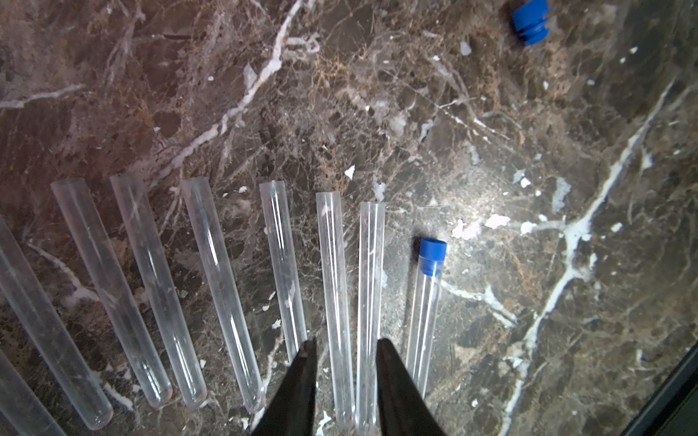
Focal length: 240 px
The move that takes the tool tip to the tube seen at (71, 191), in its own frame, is 175 millimetres left, 28 millimetres up and 83 millimetres forward.
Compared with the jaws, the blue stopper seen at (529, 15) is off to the right.
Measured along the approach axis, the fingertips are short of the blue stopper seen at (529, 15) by 104 millimetres.
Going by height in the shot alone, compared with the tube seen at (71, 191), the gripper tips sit lower.
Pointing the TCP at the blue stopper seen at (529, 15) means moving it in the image up.
